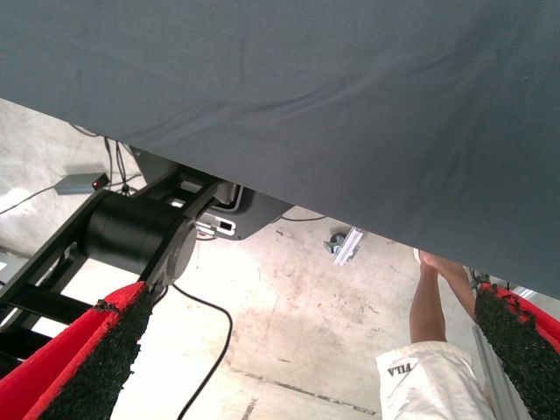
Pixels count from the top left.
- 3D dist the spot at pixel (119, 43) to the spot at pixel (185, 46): 49 millimeters
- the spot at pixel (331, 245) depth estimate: 1280 millimeters
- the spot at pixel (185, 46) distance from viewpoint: 222 millimeters
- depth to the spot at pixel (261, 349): 1897 millimeters
